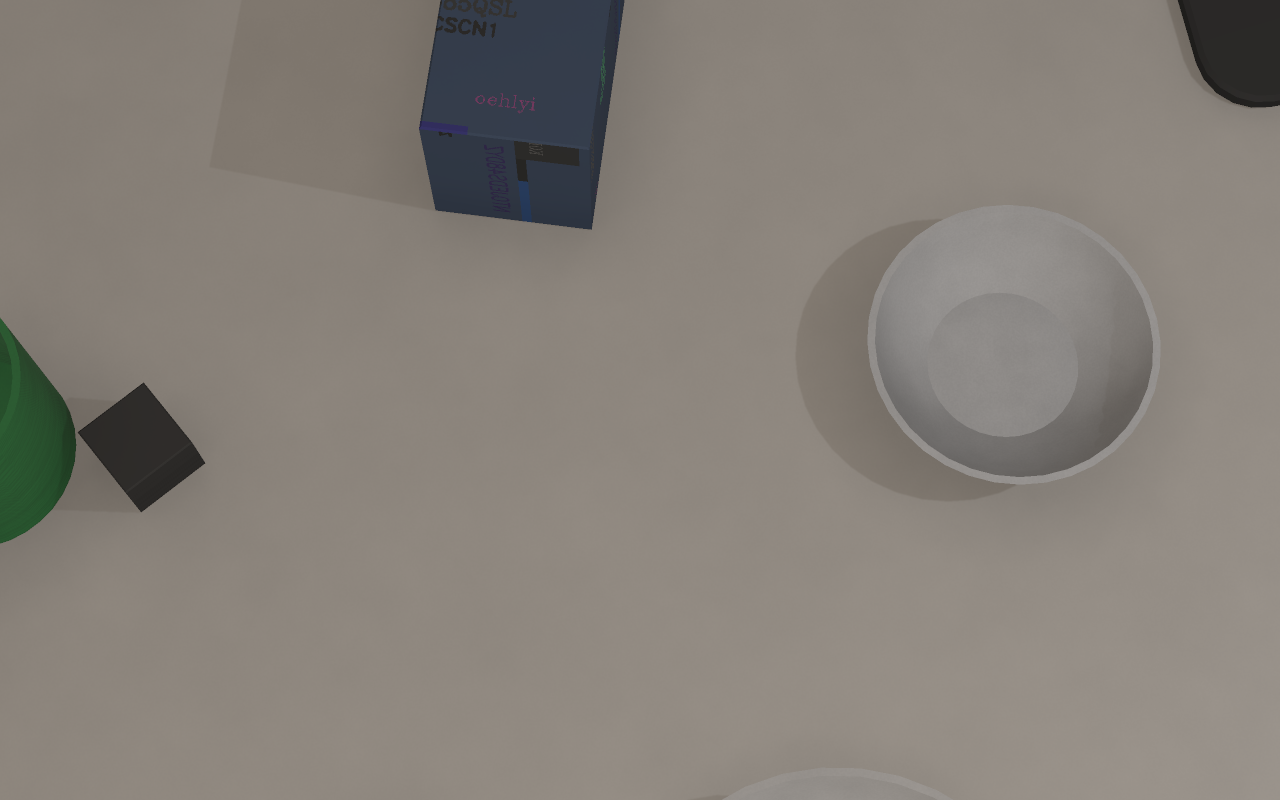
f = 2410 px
### Check whether the distance from the camera to the bowl at column 1014, row 344 is below 0.4 m. Answer yes or no.
No.

### What distance is the cube at column 142, row 447 from the camera at? In m, please.
Roughly 0.931 m.

### Estimate depth: the spot at pixel column 498, row 185. In m, please.
Roughly 0.956 m.

